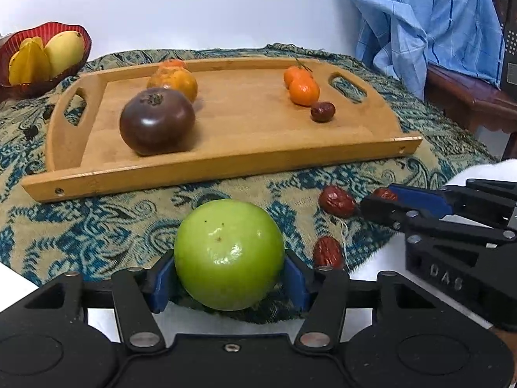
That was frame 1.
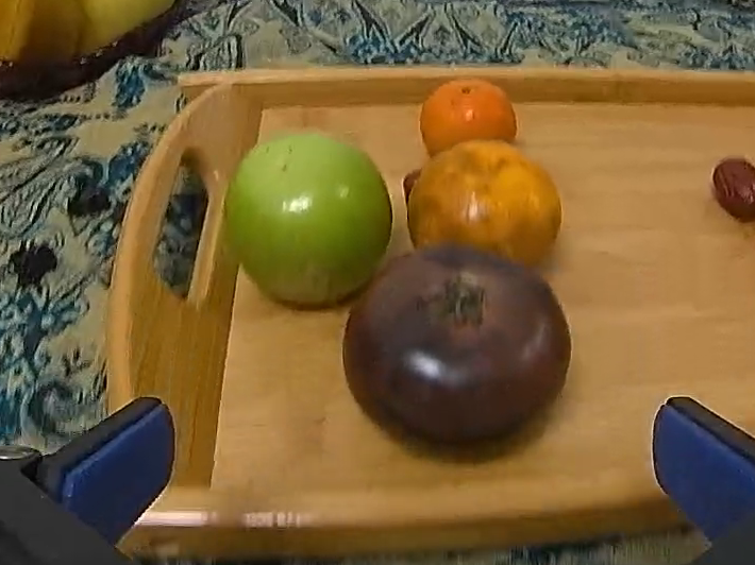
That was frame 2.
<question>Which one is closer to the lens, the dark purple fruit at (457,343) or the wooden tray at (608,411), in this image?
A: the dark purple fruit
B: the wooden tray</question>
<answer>A</answer>
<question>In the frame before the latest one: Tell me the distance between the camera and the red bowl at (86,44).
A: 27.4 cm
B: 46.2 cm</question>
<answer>B</answer>
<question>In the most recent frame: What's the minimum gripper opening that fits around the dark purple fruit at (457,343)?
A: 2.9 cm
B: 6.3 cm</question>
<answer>B</answer>
